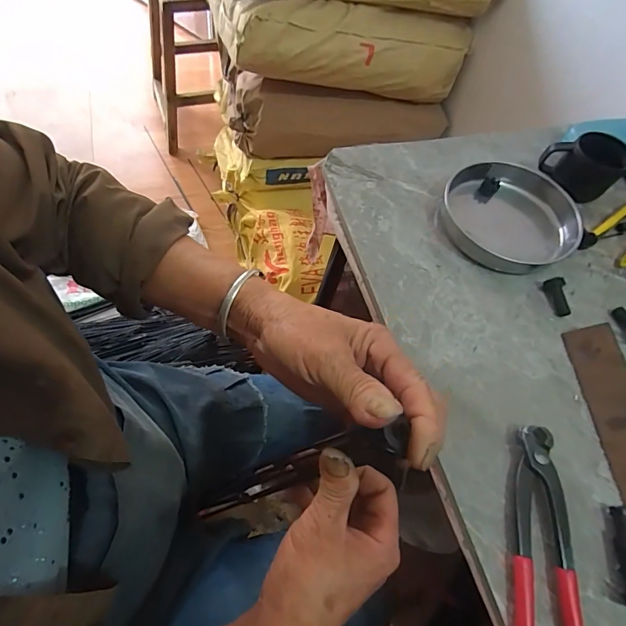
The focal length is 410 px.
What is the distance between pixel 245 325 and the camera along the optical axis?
0.274 meters

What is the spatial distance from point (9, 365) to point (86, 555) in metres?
0.194

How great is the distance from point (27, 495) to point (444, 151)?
55.7 cm

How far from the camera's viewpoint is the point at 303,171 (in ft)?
4.044

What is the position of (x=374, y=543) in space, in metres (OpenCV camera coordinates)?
(0.036, 0.139, 0.243)

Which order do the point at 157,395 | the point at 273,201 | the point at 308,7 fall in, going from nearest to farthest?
the point at 157,395, the point at 308,7, the point at 273,201

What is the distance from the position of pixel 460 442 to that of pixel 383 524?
0.129 meters

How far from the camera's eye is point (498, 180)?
1.644ft

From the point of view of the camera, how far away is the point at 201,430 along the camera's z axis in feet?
1.609

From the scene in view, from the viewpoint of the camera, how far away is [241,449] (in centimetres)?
50.2

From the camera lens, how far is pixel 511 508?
33.4 cm

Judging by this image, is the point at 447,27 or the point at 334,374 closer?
the point at 334,374

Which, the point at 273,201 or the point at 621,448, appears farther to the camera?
the point at 273,201

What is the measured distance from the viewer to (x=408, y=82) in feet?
3.739

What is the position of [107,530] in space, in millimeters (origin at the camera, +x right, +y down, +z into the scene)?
(-168, 178, 304)

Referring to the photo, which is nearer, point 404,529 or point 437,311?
point 437,311

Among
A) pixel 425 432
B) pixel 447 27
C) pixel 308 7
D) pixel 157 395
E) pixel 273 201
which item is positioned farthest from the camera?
pixel 273 201

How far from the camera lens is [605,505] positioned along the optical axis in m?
0.348

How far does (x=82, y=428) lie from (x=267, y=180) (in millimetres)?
1104

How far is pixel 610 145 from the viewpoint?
20.11 inches

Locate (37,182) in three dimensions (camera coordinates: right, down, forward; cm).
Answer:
(-18.2, -8.5, 25.1)

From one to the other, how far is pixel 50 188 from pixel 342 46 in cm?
94.0

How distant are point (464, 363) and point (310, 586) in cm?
24.4
